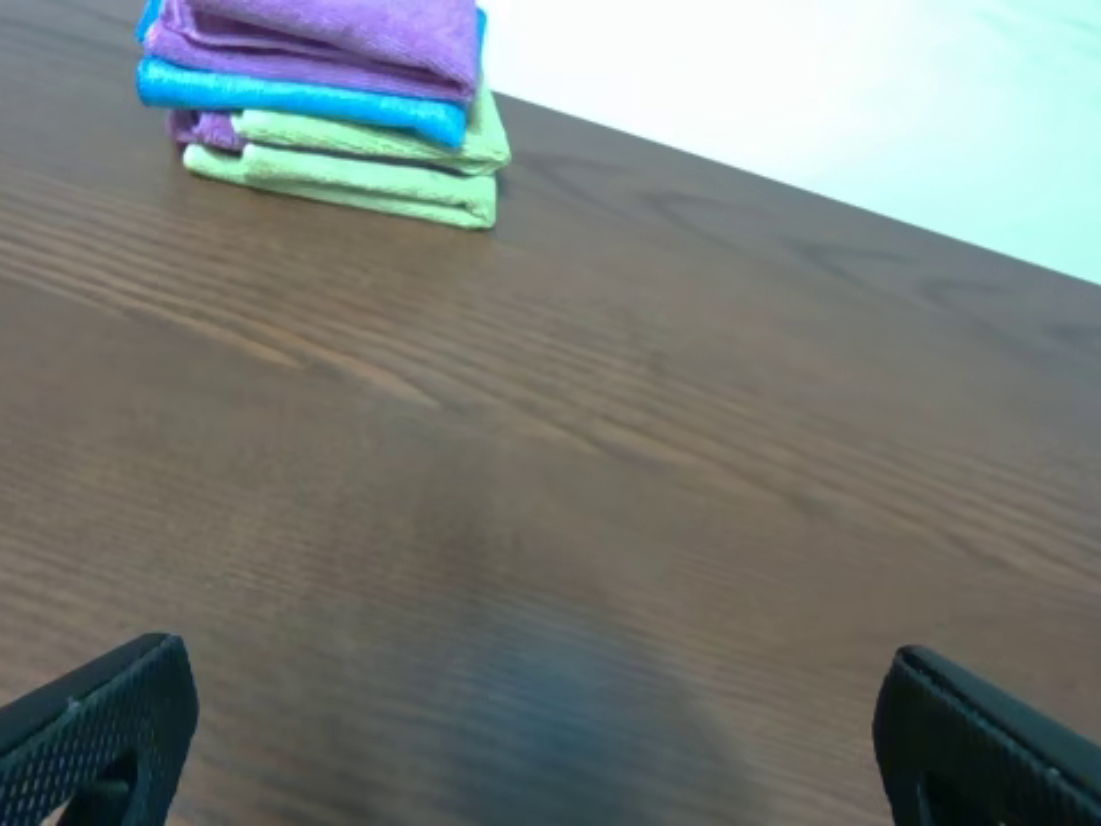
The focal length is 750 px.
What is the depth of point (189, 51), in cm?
35.1
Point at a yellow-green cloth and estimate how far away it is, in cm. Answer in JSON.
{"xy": [287, 129], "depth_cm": 37.0}
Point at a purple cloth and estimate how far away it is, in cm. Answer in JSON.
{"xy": [395, 47], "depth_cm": 35.3}
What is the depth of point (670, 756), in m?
0.24
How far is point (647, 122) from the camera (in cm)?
59.4
